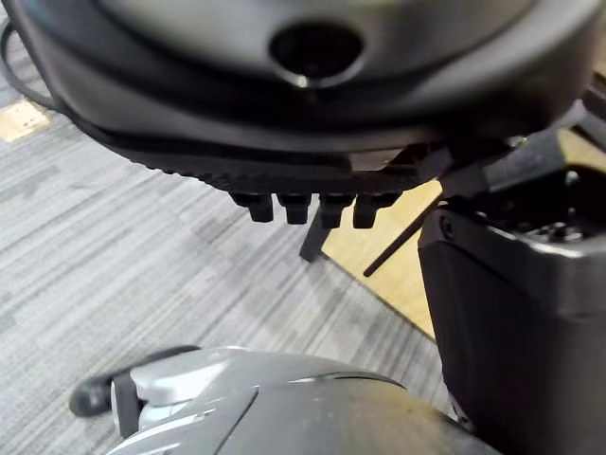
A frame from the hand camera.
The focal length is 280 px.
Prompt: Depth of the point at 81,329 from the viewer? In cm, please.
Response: It's roughly 55 centimeters from the lens.

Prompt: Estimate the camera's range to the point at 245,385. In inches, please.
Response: I'd say 6 inches.

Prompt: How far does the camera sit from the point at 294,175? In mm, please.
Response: Somewhere near 73 millimeters.

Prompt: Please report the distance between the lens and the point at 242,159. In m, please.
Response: 0.06 meters from the camera.

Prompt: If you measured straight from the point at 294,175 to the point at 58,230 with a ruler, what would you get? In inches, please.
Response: It's about 31 inches.

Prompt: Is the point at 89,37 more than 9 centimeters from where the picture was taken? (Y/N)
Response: N.

